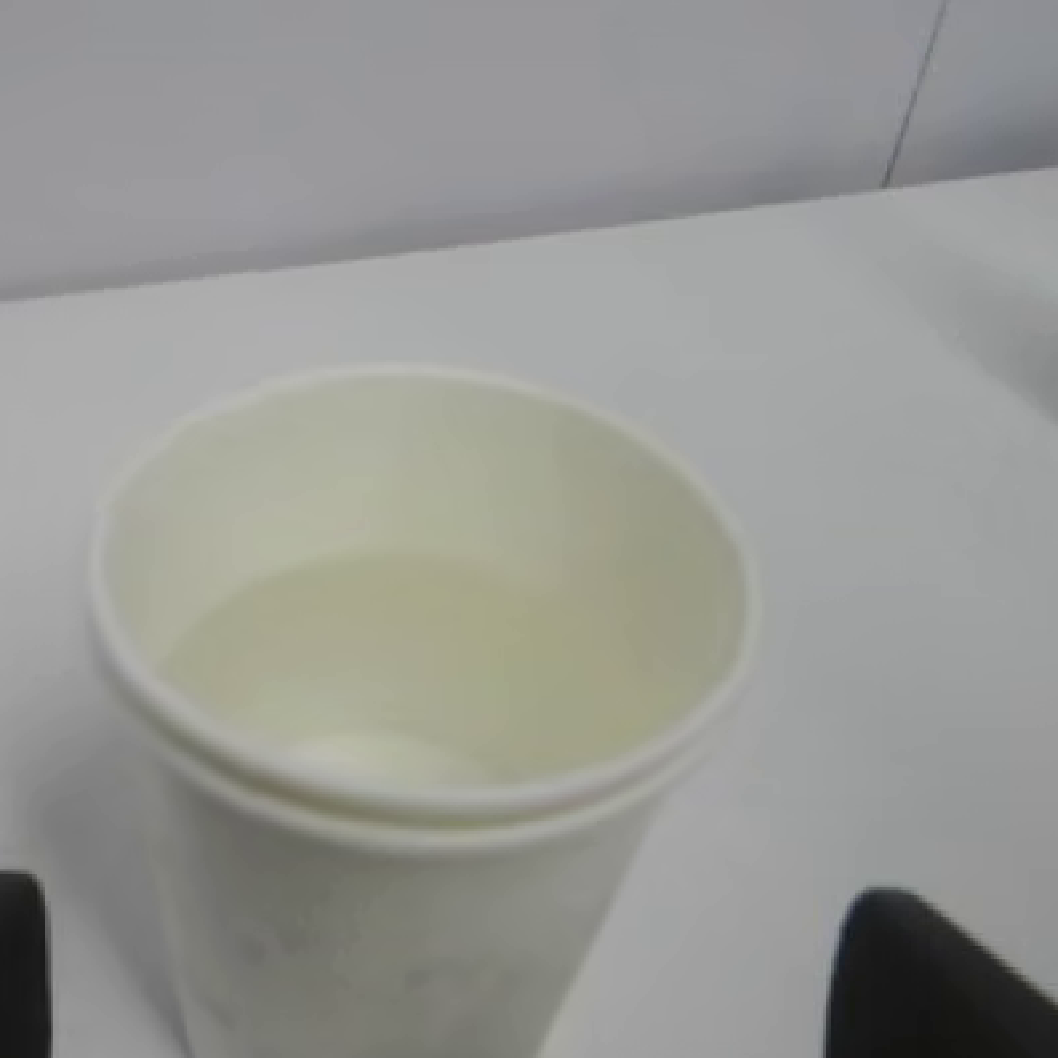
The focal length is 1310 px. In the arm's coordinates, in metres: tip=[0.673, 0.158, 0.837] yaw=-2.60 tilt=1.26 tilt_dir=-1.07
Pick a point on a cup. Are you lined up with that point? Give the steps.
Cup: at (379, 518)
Spot straight below the gripper: below the picture
Gap right in the picture ≈ -0.009 m
Gap up in the picture ≈ 0.070 m
Picture right, in the arm's axes = (cos(yaw), sin(yaw)) = (cos(-2.60), sin(-2.60)) = (-0.857, -0.516)
Picture up, in the arm's axes = (-sin(yaw), cos(yaw)) = (0.516, -0.857)
Move = gap right * picture right + gap up * picture up = -0.009 * (-0.857, -0.516) + 0.070 * (0.516, -0.857) = (0.044, -0.055) m
New position = tip + move = (0.673, 0.158) + (0.044, -0.055) = (0.717, 0.103) m
Length of the move = sqrt(0.044^2 + (-0.055)^2) = 0.070 m
Lined up (within 0.02 m)? 0.070 >= 0.02, so no
